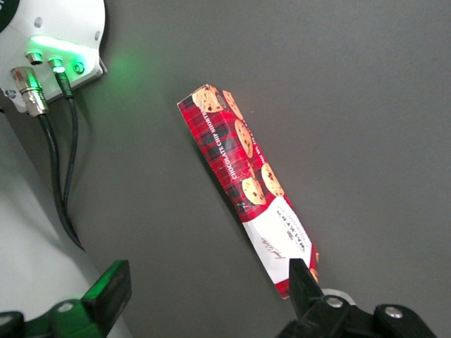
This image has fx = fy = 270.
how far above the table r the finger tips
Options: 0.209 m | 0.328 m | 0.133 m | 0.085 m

0.209 m

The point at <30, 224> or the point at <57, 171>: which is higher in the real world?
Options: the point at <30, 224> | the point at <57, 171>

the point at <30, 224>

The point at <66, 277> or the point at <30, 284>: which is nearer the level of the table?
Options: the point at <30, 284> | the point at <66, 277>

the point at <66, 277>

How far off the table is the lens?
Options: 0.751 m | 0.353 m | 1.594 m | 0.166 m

0.353 m

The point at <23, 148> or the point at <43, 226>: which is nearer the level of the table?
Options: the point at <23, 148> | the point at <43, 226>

the point at <23, 148>

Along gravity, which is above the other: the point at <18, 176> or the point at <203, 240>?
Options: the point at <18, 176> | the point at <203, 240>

the point at <18, 176>

